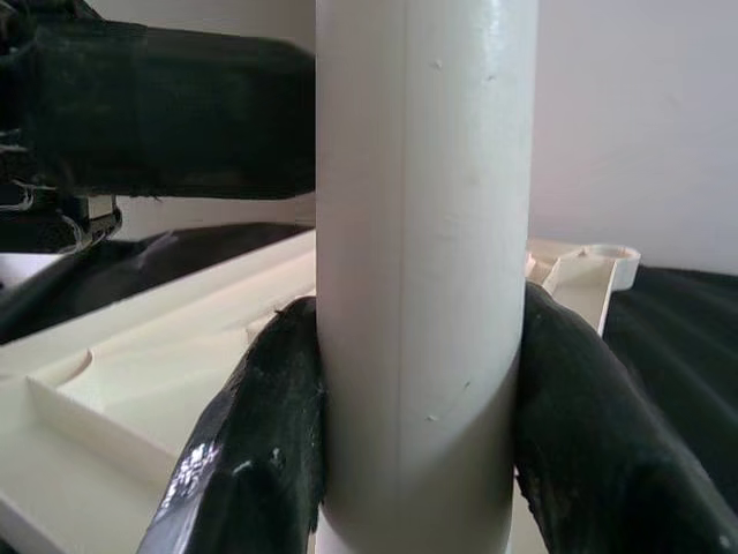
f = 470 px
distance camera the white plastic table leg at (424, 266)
Maybe 6.2 cm.

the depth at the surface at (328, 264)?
Its depth is about 6.9 cm.

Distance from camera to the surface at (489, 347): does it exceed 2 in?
yes

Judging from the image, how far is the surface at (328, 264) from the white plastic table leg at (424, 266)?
Estimated: 1.5 cm.

